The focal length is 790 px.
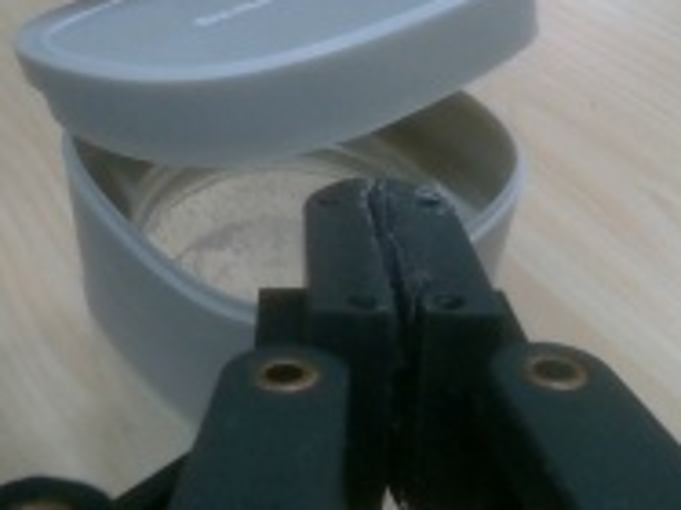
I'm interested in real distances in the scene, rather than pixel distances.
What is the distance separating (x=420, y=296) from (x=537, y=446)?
2.3cm

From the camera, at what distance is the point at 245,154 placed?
0.423 feet

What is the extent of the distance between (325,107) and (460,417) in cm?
6.3

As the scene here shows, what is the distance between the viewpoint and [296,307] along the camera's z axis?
0.277 ft

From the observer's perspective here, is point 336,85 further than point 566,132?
No

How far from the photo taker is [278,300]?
85 millimetres

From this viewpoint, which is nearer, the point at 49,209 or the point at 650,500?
the point at 650,500

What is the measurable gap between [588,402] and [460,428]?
1.5 centimetres

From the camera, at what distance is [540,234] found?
280mm

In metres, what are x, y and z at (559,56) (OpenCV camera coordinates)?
(0.100, -0.091, 0.362)

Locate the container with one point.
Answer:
(154, 300)

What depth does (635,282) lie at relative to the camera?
0.27 m

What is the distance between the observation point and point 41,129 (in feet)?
0.99

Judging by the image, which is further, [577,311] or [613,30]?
[613,30]

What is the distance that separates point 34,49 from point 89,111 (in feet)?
0.06

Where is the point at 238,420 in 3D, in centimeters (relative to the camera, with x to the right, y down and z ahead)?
(-0.8, 1.3, 6.5)

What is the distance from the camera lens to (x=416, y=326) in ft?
0.27

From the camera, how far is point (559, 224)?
28.5 centimetres
